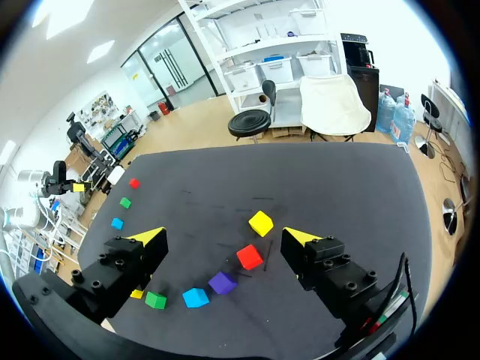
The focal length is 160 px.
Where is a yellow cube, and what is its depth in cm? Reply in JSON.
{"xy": [260, 223], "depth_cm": 25.8}
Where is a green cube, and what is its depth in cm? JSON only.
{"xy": [155, 300], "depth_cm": 20.9}
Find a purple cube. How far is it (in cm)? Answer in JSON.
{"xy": [220, 283], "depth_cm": 20.7}
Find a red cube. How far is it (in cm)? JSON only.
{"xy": [250, 259], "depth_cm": 22.1}
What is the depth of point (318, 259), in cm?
5.9
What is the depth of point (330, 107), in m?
0.968
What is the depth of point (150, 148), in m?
2.874
